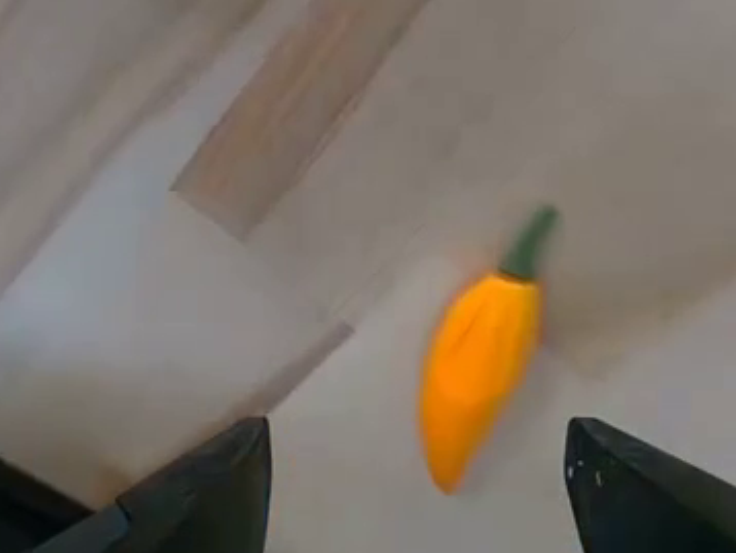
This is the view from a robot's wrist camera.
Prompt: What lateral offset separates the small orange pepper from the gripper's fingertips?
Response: Right: 1.2 centimeters

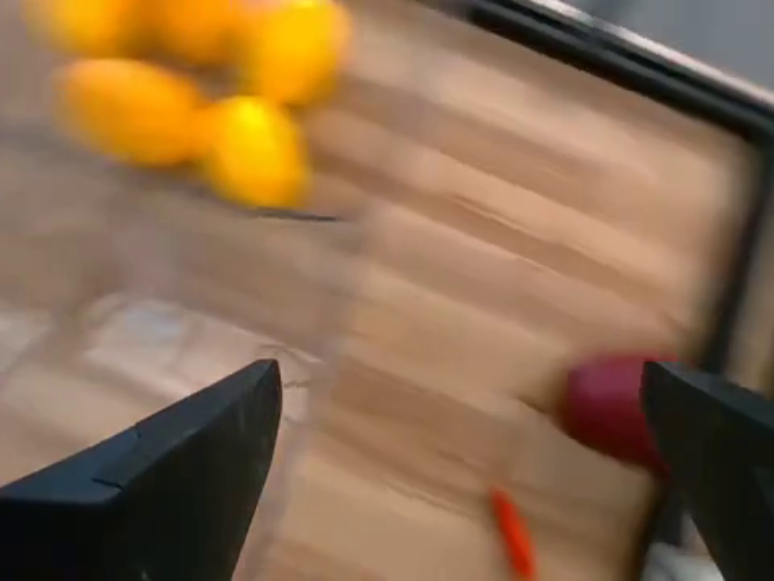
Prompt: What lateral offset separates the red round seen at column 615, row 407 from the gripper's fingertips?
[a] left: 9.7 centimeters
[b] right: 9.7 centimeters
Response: b

